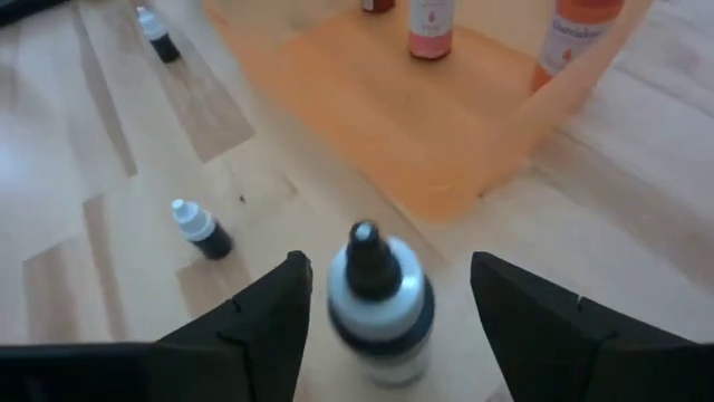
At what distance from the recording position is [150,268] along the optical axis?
0.738ft

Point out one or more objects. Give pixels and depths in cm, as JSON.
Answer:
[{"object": "bottle", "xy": [377, 299], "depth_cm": 9.3}]

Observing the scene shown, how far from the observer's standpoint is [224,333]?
6.0 centimetres

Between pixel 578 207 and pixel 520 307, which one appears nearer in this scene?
pixel 520 307

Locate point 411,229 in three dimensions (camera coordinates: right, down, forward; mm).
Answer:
(31, 15, 215)

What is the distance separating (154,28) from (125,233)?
0.666ft

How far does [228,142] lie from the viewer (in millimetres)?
278

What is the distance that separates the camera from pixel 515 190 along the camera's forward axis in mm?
219

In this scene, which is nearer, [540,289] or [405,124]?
[540,289]

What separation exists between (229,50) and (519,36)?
0.27 meters

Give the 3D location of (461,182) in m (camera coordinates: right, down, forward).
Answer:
(0.065, -0.013, 0.227)

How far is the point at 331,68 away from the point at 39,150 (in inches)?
10.27

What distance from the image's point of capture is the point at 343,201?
23.2cm

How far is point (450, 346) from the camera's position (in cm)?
17.6

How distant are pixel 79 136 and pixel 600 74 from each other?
1.367 ft

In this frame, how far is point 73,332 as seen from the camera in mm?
208

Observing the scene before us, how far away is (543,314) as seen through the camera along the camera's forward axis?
0.233ft

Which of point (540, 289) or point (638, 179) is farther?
point (638, 179)
